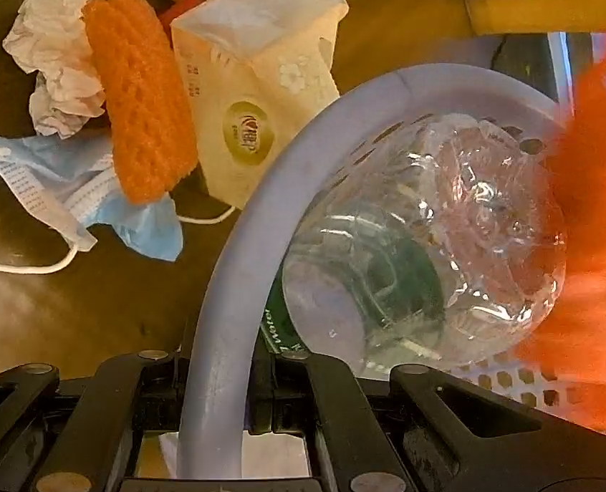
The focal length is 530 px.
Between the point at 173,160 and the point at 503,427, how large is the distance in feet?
0.538

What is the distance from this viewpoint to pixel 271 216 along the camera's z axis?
0.103m

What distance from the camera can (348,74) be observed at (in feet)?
1.332

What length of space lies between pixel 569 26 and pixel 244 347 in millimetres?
608

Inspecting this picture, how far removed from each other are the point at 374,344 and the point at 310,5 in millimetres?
169

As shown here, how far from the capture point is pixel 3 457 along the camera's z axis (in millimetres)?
58

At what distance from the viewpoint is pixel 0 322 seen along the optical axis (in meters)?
0.213

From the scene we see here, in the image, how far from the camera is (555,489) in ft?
0.189

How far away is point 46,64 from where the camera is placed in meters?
0.198

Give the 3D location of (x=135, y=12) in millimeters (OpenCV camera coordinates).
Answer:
(-64, -91, 187)

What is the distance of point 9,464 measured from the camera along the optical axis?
59mm

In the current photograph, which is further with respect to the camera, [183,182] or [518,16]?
[518,16]

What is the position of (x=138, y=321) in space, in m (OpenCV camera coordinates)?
(-0.088, 0.042, 0.277)

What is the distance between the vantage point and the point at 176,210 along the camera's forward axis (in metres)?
0.288

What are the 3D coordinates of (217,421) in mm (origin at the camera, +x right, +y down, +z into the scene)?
(-14, 31, 89)

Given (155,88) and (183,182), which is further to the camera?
(183,182)

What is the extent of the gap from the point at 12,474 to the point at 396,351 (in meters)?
0.126

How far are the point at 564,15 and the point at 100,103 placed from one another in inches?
21.46

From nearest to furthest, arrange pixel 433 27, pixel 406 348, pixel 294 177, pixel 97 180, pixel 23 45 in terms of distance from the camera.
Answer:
pixel 294 177 < pixel 406 348 < pixel 23 45 < pixel 97 180 < pixel 433 27

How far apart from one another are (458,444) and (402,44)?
1.518 ft

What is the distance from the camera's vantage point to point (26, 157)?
194mm

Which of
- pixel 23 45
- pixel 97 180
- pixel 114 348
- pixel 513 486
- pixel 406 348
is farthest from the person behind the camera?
pixel 114 348

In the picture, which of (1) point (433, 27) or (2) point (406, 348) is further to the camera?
(1) point (433, 27)
